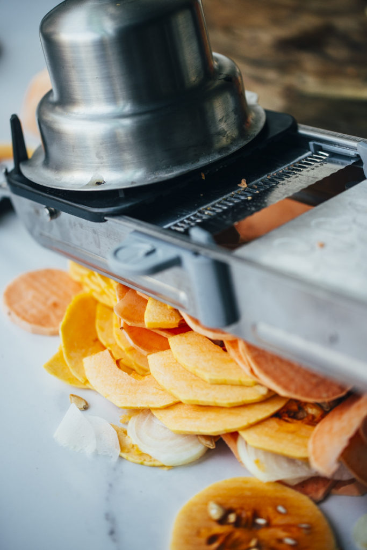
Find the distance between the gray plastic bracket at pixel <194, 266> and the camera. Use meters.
0.388

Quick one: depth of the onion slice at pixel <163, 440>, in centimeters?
44.3

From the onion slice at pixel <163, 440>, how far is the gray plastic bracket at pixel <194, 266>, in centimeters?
10.7

